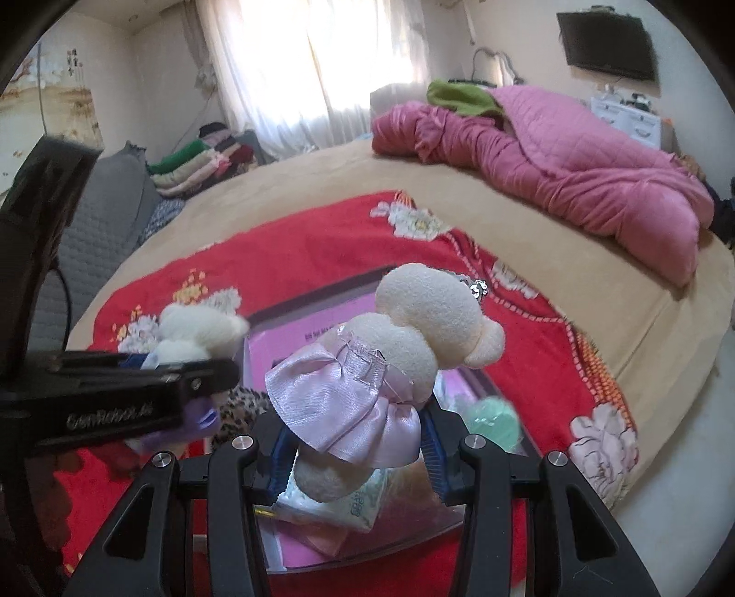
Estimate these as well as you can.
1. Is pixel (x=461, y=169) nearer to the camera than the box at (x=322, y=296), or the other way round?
the box at (x=322, y=296)
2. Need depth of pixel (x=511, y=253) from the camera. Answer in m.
0.403 metres
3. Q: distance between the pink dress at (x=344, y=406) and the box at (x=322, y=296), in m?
0.291 metres
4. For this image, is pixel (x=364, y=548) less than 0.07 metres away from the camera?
nope
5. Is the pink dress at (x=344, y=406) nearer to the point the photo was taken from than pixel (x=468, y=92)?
yep
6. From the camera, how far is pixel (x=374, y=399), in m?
0.087 metres
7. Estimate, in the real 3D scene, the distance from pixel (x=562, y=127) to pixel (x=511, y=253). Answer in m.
0.474 metres
